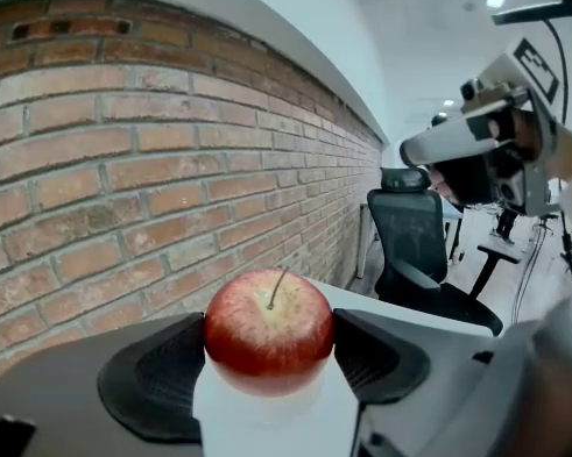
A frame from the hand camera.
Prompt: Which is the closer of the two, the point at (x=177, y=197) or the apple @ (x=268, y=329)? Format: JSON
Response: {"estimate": "apple @ (x=268, y=329)"}

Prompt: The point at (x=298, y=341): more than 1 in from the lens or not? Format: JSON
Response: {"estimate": true}

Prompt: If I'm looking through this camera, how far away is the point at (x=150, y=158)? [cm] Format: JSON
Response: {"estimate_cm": 24}

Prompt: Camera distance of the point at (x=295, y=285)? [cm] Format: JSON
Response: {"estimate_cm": 8}

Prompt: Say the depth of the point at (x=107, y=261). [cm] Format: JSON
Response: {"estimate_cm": 20}

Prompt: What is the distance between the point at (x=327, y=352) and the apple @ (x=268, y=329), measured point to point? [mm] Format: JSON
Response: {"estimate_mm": 34}

